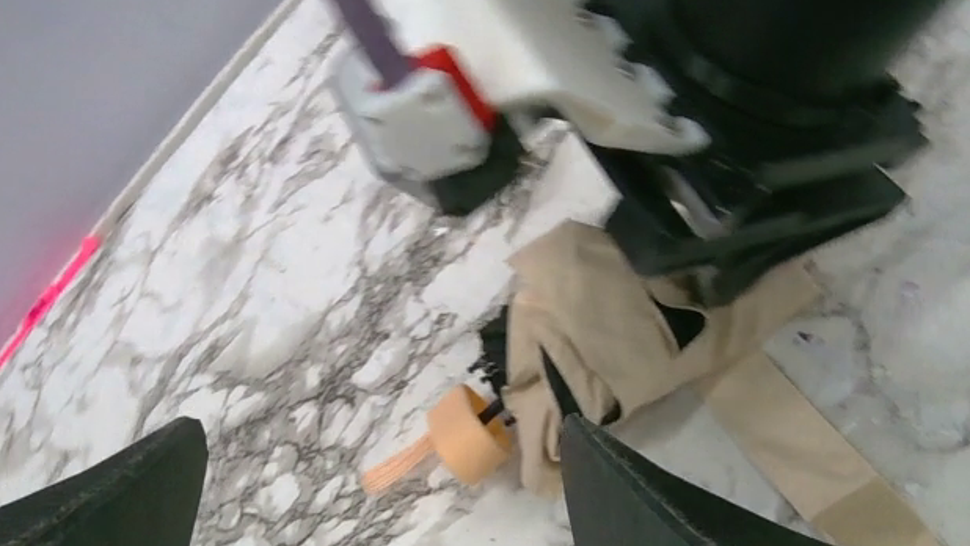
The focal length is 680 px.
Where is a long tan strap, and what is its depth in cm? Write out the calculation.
Pixel: (840, 495)
Edge pixels: (791, 503), (852, 446)
Size in pixels = sqrt((852 - 791)**2 + (503 - 446)**2) = 83 px
True size ~ 3.0 cm
Depth = focal length * true size / size in pixels = 680 * 3.0 / 83 = 24.6 cm
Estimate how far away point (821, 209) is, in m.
0.189
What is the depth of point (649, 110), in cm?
15.9
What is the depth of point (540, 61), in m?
0.137
